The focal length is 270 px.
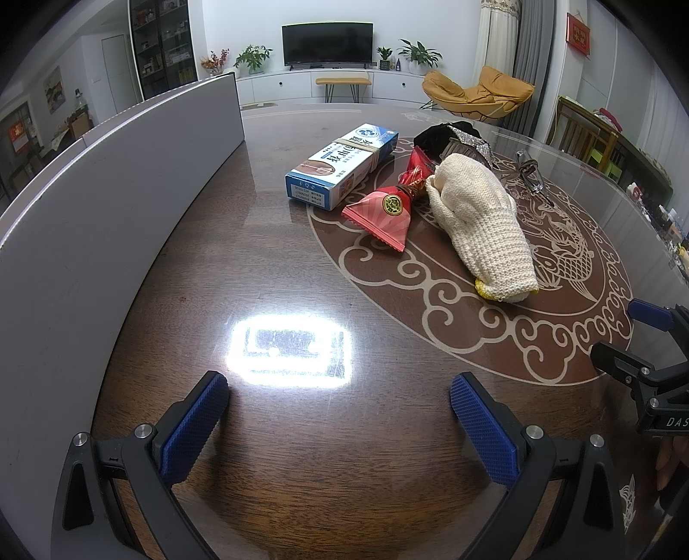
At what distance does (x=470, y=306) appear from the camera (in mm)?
135

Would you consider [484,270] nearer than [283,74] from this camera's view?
Yes

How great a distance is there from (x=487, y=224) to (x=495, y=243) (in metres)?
0.012

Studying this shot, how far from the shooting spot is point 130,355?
0.117m

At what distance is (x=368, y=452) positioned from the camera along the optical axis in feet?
0.307

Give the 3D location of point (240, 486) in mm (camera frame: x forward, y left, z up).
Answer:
(82, 41, -79)

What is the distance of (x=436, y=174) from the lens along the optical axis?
0.151 meters

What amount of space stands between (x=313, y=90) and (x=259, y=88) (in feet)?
1.905

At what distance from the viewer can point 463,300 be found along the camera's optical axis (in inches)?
5.42

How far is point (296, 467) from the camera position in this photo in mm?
90

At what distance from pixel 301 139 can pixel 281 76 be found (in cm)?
264.3

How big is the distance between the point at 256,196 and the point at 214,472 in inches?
7.71

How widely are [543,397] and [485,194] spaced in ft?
0.392

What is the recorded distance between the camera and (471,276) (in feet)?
0.485

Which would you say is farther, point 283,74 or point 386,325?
point 283,74

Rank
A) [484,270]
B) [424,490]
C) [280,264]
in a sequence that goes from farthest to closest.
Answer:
[280,264], [484,270], [424,490]

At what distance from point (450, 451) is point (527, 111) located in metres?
2.762

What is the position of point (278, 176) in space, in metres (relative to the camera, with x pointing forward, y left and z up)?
(0.222, 0.056, 0.109)

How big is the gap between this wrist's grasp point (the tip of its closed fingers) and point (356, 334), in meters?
0.018

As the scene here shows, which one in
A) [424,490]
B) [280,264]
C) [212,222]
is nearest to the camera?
[424,490]

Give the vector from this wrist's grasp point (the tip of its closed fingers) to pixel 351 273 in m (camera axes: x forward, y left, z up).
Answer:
(0.019, -0.007, 0.047)

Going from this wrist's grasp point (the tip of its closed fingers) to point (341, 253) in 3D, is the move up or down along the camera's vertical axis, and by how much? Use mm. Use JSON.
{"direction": "up", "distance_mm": 60}

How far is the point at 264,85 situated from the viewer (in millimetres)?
2001

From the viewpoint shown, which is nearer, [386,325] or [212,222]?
[386,325]

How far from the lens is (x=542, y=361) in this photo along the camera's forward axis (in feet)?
0.370

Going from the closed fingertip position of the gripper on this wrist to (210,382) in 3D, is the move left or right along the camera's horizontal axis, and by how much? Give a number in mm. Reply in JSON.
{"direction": "left", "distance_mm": 52}

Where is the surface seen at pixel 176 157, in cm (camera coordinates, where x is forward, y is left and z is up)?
(16.0, 12.9, 10.9)
